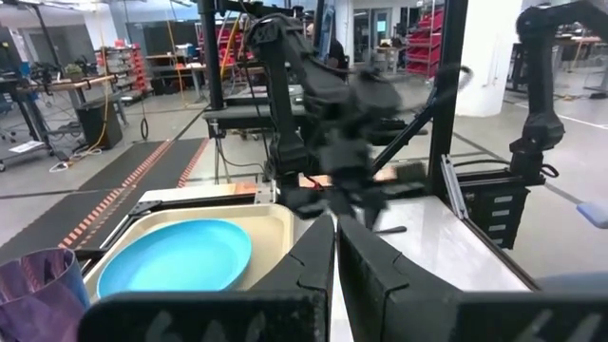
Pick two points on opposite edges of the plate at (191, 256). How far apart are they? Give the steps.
Physical span ≈ 25.2 cm
Edge pixels: (109, 261), (250, 252)
Span in pixels = √((250 - 109)² + (261 - 252)²) = 141 px
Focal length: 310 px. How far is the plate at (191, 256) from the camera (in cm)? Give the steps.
Distance from the camera = focal length · physical span / span in pixels = 310 · 25.2 / 141 = 55.4 cm
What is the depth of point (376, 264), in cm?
6.8
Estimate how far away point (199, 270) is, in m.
0.55
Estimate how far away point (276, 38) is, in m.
0.57
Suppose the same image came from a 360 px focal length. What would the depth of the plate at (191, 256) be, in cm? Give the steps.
Distance from the camera = focal length · physical span / span in pixels = 360 · 25.2 / 141 = 64.3 cm
